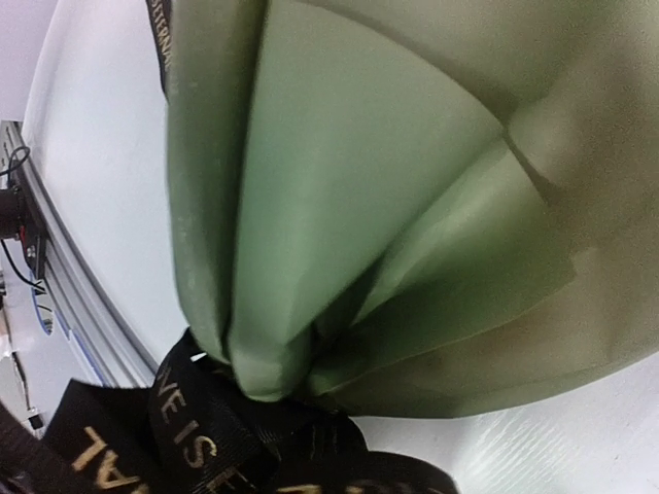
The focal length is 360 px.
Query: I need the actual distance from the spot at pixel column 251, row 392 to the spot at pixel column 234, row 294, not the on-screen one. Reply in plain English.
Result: Estimated: 0.03 meters.
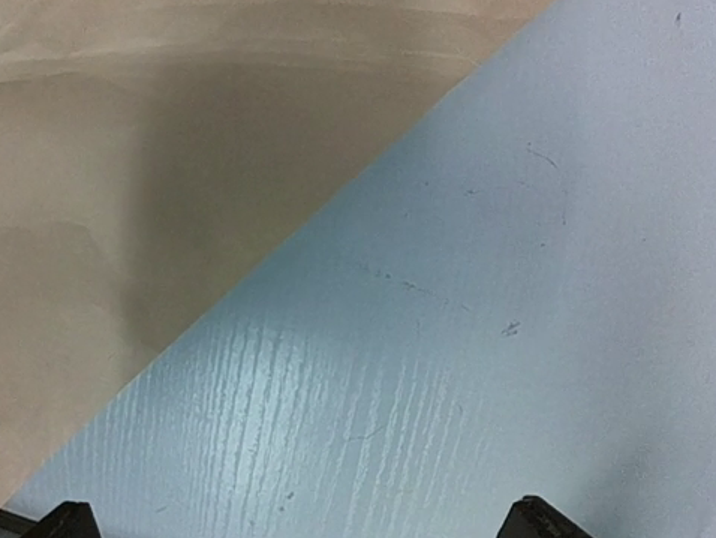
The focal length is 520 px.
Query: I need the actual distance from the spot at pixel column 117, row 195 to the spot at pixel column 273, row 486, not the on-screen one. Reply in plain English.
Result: Estimated: 0.13 meters.
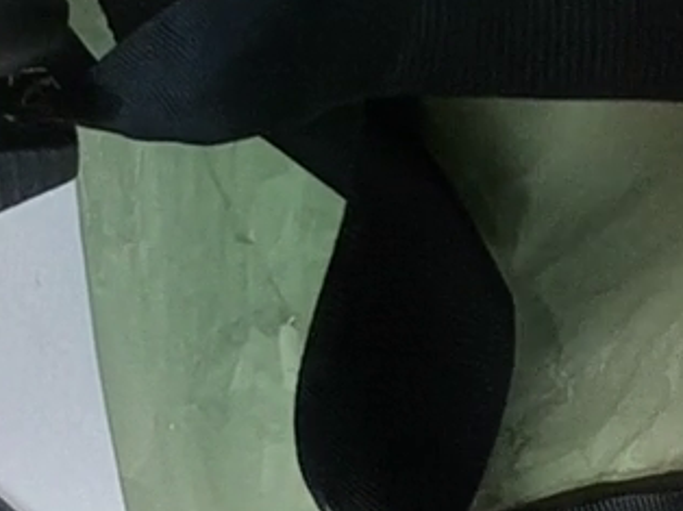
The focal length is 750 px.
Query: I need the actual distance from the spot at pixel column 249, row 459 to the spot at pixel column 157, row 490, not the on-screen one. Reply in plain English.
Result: Estimated: 0.06 meters.
